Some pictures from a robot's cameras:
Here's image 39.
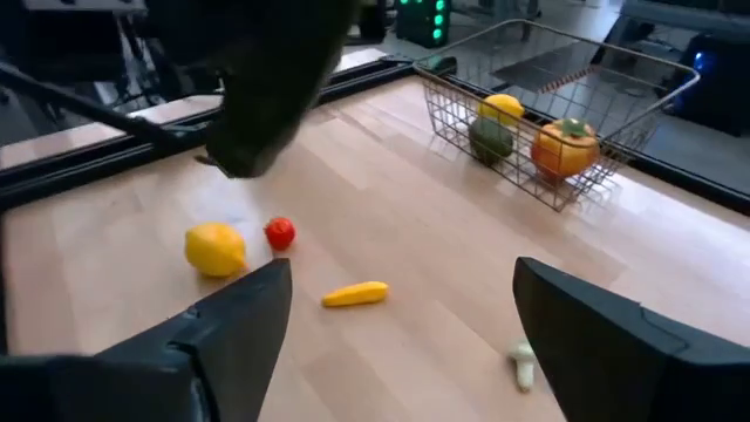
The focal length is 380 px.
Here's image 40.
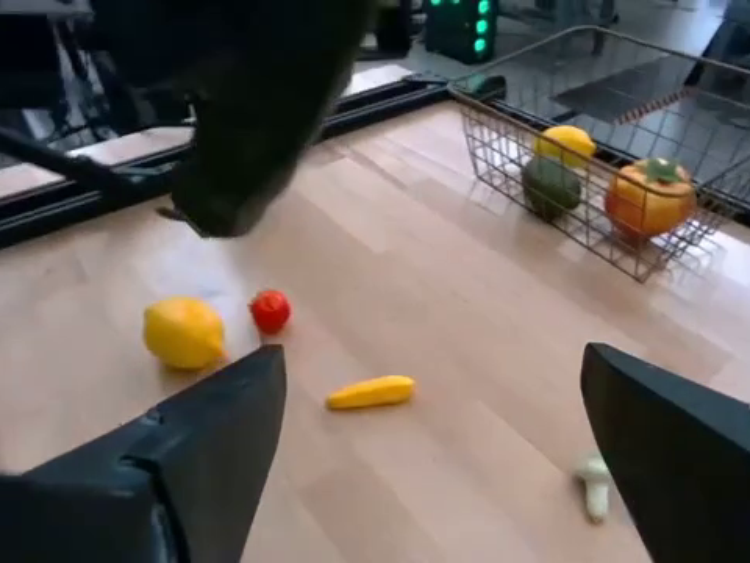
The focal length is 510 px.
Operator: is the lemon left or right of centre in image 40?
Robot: left
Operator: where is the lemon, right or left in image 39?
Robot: left
